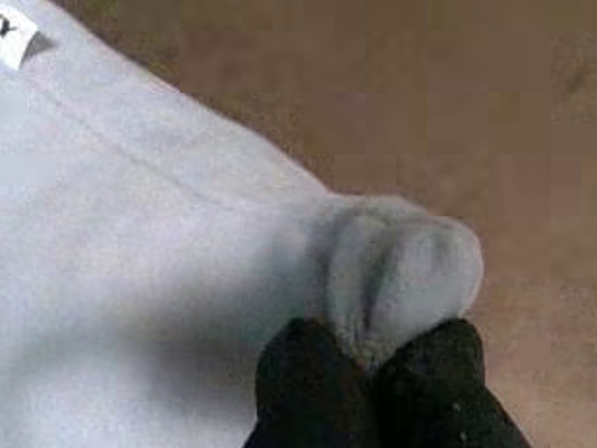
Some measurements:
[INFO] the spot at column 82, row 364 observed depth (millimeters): 134
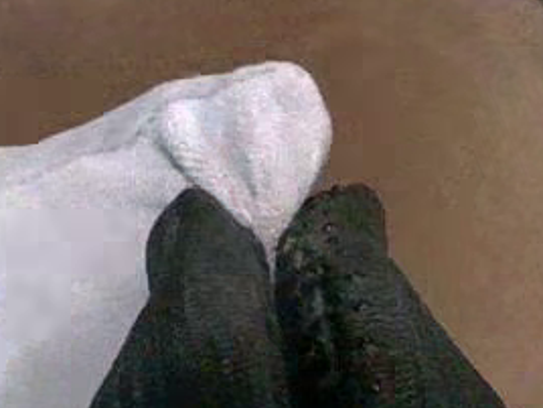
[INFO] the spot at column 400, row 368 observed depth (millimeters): 67
